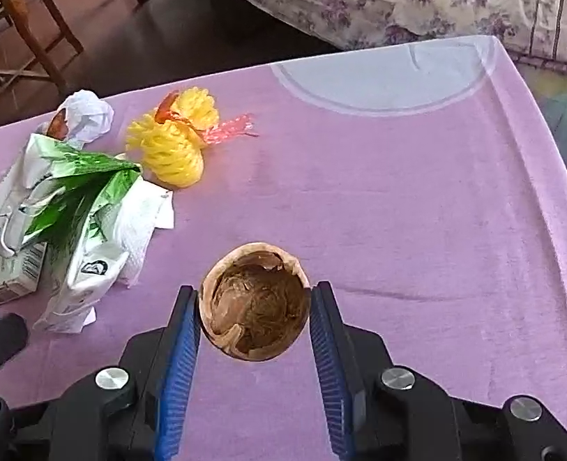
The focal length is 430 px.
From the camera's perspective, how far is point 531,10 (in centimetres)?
43.0

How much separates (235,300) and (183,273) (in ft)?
0.29

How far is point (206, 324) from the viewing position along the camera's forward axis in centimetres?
11.2

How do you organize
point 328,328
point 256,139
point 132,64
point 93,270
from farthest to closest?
point 132,64 → point 256,139 → point 93,270 → point 328,328

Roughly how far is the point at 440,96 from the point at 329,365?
0.625ft

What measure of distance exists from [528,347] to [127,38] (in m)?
1.65

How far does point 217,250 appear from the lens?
8.07 inches

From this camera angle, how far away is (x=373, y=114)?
0.23 meters

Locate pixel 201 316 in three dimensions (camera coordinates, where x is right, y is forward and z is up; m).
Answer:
(-0.021, 0.111, -0.023)

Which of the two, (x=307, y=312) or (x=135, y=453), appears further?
(x=307, y=312)

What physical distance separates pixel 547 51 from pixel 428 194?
40.7 centimetres

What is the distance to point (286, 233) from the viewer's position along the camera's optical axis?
202 millimetres

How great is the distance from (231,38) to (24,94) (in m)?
0.89

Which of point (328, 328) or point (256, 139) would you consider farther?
point (256, 139)

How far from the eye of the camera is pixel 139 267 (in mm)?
198

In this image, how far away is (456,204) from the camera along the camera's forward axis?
18.8cm

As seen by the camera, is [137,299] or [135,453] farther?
[137,299]

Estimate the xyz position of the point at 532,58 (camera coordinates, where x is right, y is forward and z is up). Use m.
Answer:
(0.326, 0.452, 0.212)

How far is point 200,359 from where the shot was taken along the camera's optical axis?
176 millimetres

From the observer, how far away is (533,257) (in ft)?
0.54

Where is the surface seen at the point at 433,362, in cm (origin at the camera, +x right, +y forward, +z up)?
(5.8, 15.4, -5.2)

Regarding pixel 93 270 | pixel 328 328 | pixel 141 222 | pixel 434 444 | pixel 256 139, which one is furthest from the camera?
pixel 256 139

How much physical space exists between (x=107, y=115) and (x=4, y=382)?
191 mm
